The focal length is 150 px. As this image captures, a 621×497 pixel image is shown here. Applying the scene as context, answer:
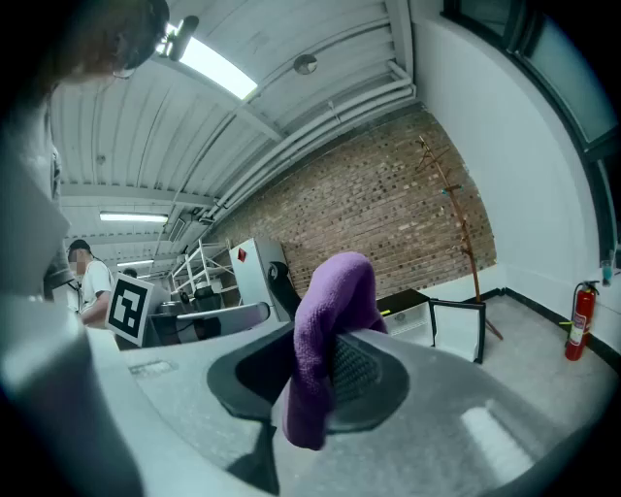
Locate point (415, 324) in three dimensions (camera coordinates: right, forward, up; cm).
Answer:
(81.0, 94.7, -58.7)

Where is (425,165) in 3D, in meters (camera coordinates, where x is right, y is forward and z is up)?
(1.230, 1.241, 0.930)

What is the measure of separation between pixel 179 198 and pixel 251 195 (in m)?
1.252

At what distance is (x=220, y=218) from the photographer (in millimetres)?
2832

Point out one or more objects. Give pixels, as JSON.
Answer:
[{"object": "purple cloth", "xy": [330, 330]}]

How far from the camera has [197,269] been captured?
3.191 metres

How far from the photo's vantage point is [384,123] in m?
1.364

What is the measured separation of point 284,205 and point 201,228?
7.596ft

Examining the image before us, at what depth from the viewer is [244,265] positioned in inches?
65.87

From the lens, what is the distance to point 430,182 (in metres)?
1.243

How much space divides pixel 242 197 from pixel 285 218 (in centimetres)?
92.2

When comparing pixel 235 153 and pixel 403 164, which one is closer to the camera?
pixel 403 164

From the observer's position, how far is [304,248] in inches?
77.62

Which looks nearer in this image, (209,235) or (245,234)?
(245,234)

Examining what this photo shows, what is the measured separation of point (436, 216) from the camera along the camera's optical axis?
4.121 feet

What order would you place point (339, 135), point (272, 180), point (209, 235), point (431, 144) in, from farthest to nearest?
point (209, 235) → point (272, 180) → point (339, 135) → point (431, 144)

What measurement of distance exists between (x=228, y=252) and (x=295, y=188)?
191.6cm

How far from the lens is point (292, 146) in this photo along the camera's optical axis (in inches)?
63.60
